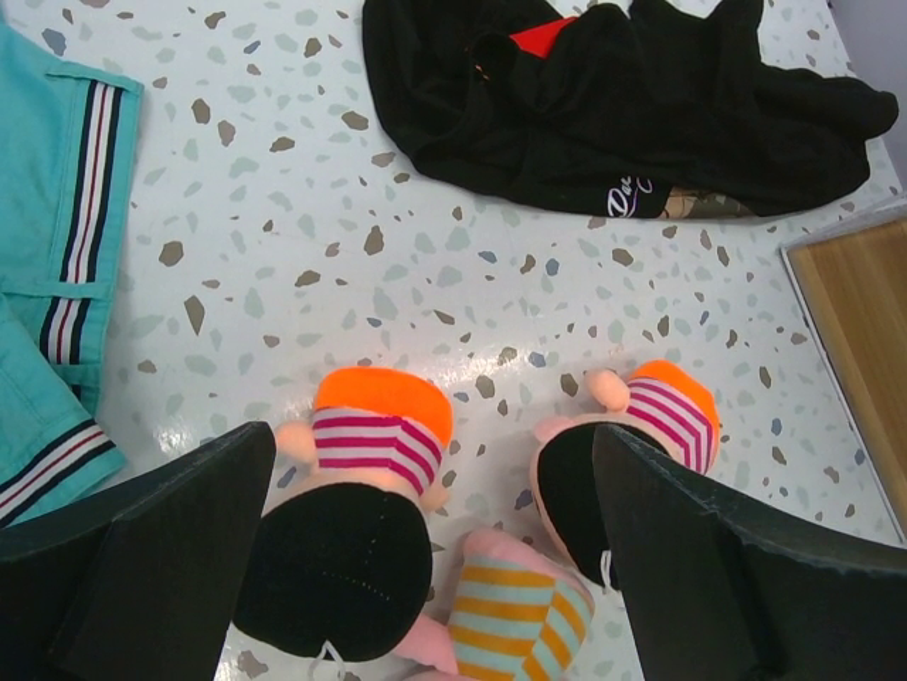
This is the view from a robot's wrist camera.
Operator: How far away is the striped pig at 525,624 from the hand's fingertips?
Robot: 8.6 inches
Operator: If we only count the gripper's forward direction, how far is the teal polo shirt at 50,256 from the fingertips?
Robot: 7.4 inches
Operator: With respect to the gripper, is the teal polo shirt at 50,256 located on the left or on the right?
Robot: left
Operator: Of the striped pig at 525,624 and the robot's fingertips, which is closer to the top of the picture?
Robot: the robot's fingertips
